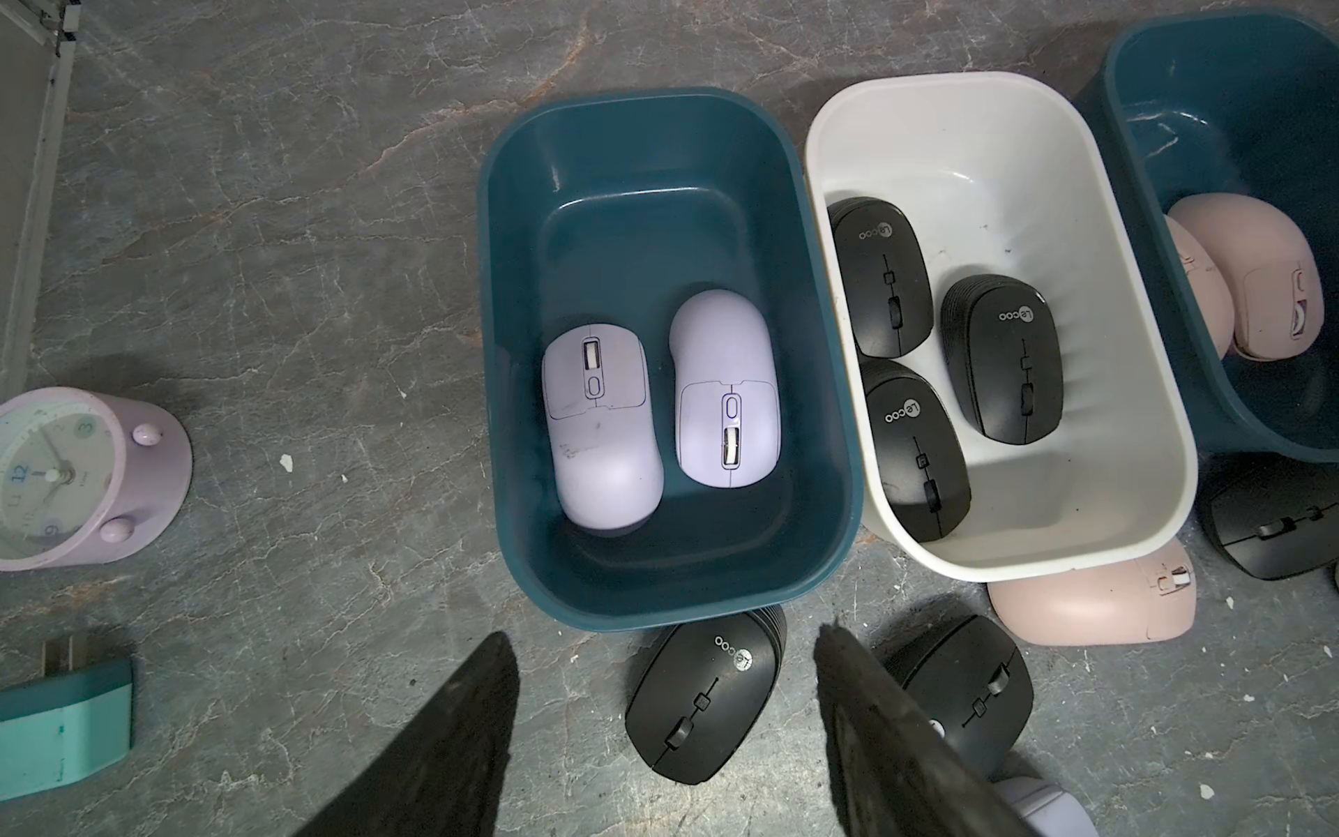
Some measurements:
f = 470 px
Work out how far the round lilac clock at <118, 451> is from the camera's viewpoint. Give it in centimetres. approximately 23.1 centimetres
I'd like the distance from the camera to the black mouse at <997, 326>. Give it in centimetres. approximately 26.8 centimetres
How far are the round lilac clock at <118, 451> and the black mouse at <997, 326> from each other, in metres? approximately 0.465 metres
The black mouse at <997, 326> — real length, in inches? approximately 3.7 inches
